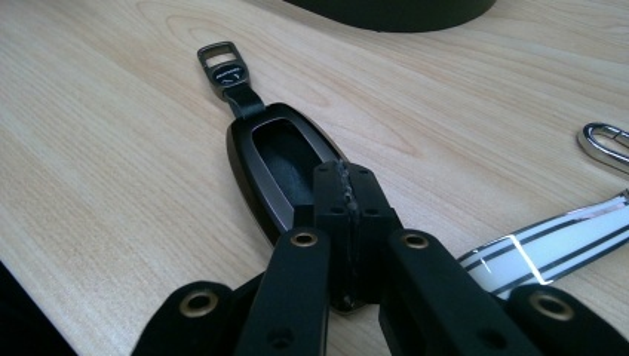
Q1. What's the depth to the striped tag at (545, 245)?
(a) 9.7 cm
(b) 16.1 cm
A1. (a)

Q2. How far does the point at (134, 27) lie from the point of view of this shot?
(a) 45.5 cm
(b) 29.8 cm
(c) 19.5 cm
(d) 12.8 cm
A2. (c)

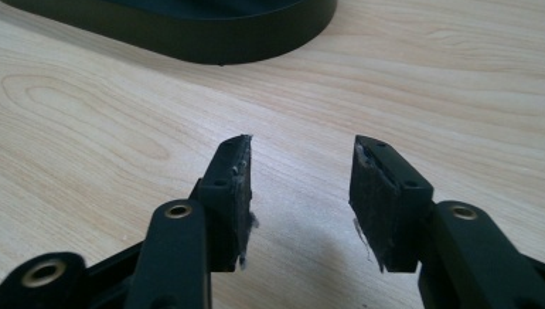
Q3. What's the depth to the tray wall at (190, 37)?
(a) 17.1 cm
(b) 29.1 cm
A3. (a)

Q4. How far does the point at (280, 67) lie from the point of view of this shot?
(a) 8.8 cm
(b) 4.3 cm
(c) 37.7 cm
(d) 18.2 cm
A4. (d)

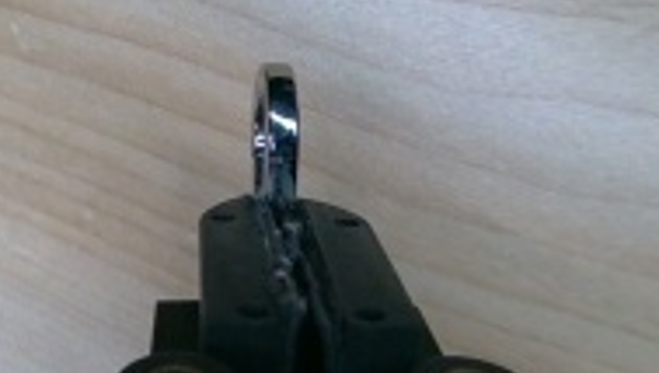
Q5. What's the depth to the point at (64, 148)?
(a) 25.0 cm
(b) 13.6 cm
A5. (b)

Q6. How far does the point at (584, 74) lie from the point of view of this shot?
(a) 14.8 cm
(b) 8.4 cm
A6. (a)

